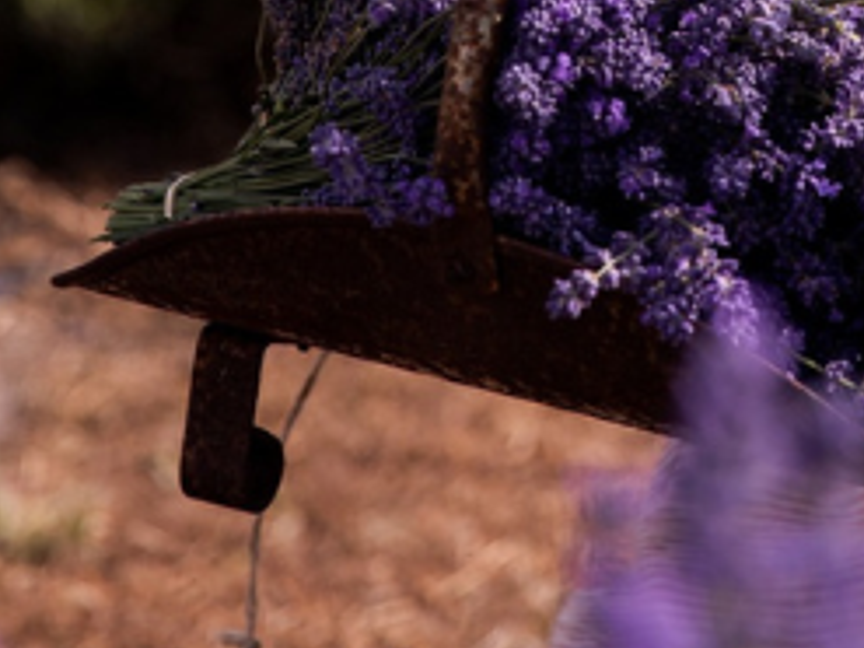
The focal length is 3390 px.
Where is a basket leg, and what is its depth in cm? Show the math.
Position in the image: (229, 425)
Edge pixels: (222, 327), (236, 506)
Apparent size = √((236 − 222)² + (506 − 327)²) = 180 px
Physical size ≈ 6.8 cm
Depth = focal length × physical size / apparent size = 3390 × 6.8 / 180 = 128.1 cm
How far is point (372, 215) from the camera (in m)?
1.176
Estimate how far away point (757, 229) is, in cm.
121.9
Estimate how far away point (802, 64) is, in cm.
124.0
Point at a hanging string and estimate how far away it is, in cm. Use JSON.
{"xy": [253, 597], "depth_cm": 133.5}
